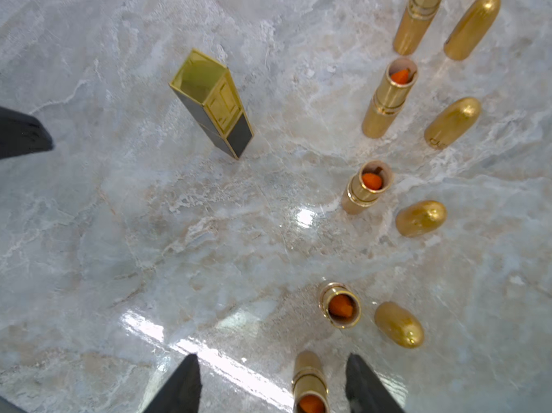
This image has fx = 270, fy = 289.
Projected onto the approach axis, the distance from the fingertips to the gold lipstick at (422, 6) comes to 5.6 inches.
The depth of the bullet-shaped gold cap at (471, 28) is 7.1 inches.
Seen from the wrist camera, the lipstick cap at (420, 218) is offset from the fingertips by 3.2 inches to the right.
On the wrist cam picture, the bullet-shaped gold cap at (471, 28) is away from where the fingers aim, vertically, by 4.3 inches up.
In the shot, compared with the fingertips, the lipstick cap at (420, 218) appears higher.
